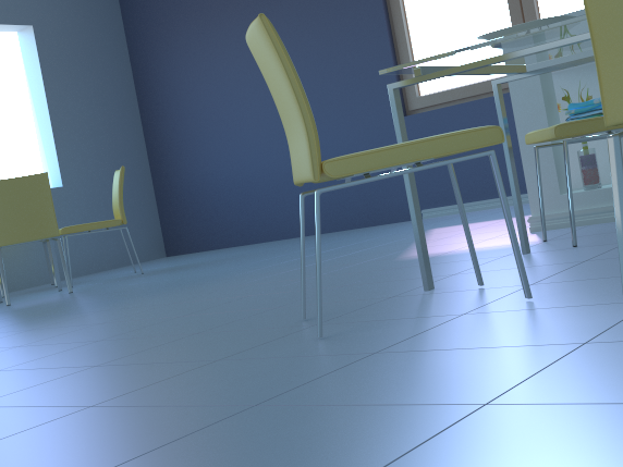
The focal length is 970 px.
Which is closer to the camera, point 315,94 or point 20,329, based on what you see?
point 20,329

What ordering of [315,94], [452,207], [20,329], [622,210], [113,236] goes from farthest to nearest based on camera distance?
[113,236] > [315,94] > [452,207] > [20,329] > [622,210]

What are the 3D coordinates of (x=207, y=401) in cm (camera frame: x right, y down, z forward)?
(-17, 28, 159)

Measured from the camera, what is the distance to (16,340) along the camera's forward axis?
126 inches

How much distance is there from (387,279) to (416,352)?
1354 millimetres

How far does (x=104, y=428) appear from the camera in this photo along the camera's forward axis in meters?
1.51

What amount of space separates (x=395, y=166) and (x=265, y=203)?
5.40 m

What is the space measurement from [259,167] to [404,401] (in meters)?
6.17

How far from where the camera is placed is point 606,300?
6.31 feet

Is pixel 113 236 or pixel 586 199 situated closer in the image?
pixel 586 199

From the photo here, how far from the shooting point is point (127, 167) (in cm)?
794

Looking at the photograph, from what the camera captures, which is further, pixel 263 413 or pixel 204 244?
pixel 204 244

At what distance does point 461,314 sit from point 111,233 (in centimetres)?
595

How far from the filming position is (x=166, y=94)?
7.91 meters

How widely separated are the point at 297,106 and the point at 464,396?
90 centimetres

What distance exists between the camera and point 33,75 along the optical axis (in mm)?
7379

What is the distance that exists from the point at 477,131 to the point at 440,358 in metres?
0.63

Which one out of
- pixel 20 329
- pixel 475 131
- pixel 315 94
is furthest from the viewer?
pixel 315 94

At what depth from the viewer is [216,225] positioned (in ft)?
25.6

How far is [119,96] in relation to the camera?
26.1 ft

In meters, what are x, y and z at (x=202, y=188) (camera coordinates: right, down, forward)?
(-0.89, -0.36, 7.83)

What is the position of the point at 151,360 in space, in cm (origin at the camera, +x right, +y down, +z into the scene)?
(-36, 29, 216)

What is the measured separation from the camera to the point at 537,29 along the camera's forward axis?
2276 mm
